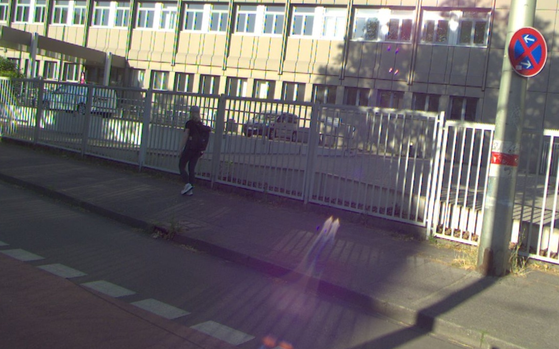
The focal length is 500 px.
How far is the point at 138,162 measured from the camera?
12690 millimetres

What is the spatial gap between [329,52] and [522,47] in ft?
93.6

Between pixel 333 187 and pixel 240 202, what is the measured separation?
74.0 inches

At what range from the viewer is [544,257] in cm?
689

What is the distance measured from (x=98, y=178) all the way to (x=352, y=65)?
2403 centimetres

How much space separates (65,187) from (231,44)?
1129 inches

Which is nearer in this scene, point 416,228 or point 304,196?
point 416,228

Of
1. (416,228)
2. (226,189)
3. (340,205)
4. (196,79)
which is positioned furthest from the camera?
(196,79)

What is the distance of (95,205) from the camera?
8.78 metres

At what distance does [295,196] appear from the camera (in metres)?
9.81

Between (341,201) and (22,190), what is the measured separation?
5.95m

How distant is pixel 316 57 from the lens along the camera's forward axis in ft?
112

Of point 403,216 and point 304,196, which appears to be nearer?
point 403,216

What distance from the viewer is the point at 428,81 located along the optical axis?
3016 centimetres

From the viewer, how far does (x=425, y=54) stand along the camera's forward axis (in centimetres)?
3037

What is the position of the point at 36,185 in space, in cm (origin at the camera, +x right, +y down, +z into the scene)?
(-445, 18, 1013)

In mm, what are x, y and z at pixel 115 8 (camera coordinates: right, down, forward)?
(-13255, -13124, 42955)

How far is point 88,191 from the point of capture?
32.4 ft

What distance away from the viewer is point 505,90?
28.0 metres

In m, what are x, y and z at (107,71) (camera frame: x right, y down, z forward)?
(-12.92, -7.59, 40.30)

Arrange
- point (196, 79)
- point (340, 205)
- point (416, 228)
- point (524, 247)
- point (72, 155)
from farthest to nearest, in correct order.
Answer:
1. point (196, 79)
2. point (72, 155)
3. point (340, 205)
4. point (416, 228)
5. point (524, 247)

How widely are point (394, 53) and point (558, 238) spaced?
25945mm
